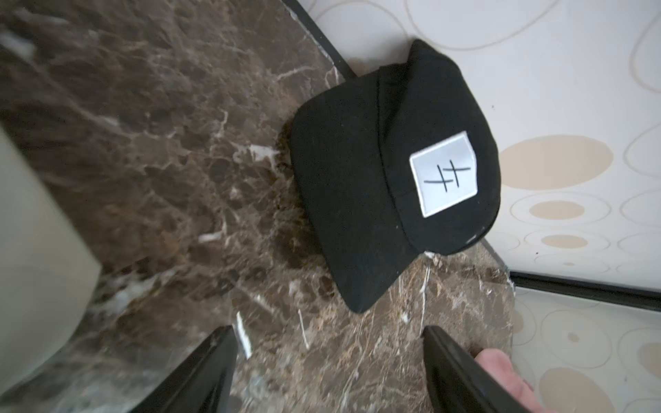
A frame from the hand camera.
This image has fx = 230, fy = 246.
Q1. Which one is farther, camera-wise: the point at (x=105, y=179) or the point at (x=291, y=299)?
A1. point at (x=291, y=299)

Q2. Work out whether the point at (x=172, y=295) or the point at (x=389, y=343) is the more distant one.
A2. point at (x=389, y=343)

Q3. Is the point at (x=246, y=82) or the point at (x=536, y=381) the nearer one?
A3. point at (x=246, y=82)

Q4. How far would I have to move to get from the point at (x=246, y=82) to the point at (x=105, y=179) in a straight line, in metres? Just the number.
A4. 0.085

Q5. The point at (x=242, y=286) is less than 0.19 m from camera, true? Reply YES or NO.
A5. YES

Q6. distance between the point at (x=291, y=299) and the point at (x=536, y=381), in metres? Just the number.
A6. 0.678

